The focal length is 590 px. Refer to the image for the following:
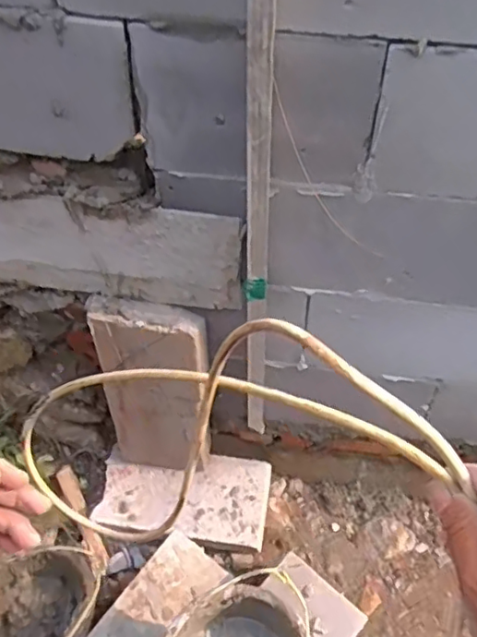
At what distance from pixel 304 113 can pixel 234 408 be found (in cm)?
63.9

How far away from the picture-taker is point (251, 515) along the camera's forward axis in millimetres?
1264

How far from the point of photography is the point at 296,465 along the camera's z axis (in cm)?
137.4

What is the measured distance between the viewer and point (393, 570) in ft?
4.134

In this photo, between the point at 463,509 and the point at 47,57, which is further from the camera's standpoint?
the point at 47,57

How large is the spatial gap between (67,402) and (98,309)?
0.368 m

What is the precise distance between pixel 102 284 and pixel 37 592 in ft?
2.211

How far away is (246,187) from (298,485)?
31.53 inches

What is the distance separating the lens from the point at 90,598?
1.076 meters

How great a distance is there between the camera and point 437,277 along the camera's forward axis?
941mm

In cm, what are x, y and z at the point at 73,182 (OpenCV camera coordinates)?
(-25.6, -20.9, 92.3)

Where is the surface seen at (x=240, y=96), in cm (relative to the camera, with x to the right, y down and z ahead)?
(0.3, -28.9, 78.7)

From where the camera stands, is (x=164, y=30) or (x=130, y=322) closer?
(x=164, y=30)

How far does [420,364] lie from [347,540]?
488mm

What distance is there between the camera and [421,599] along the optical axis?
1.214 metres

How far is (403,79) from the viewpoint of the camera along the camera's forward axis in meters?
0.742

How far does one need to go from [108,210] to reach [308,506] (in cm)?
83.6

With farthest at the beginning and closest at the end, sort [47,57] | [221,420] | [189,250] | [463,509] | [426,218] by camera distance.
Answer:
[221,420] → [189,250] → [426,218] → [47,57] → [463,509]

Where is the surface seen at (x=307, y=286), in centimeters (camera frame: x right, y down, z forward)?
(11.7, -5.3, 99.3)

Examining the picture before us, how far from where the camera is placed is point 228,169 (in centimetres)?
85.3

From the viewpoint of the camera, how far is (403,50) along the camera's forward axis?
0.718 m

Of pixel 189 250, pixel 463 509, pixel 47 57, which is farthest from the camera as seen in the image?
pixel 189 250

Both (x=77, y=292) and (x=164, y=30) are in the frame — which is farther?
(x=77, y=292)
